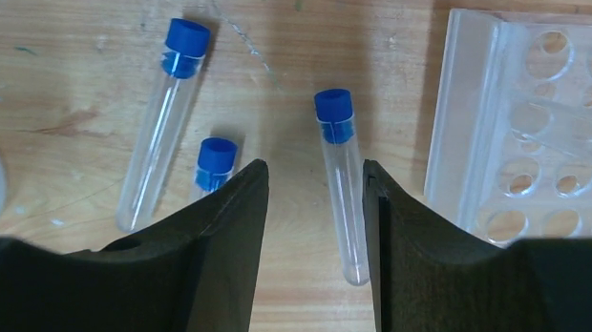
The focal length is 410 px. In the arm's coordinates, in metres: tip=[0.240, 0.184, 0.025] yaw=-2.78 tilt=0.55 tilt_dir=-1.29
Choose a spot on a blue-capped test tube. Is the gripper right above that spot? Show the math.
Blue-capped test tube: at (333, 100)
Where the gripper would land: (314, 160)
Gap right in the image: about 0.007 m
Gap up in the image: about 0.026 m
Image right, in the arm's axes = (cos(yaw), sin(yaw)) = (cos(-2.78), sin(-2.78)) = (-0.935, -0.354)
Image up, in the arm's axes = (-sin(yaw), cos(yaw)) = (0.354, -0.935)
Move = gap right * image right + gap up * image up = 0.007 * (-0.935, -0.354) + 0.026 * (0.354, -0.935) = (0.003, -0.027) m
Target = tip + move = (0.240, 0.184) + (0.003, -0.027) = (0.243, 0.157) m
Distance to move = sqrt(0.003^2 + (-0.027)^2) = 0.027 m
Lined up (within 0.02 m)? 0.027 >= 0.02, so no
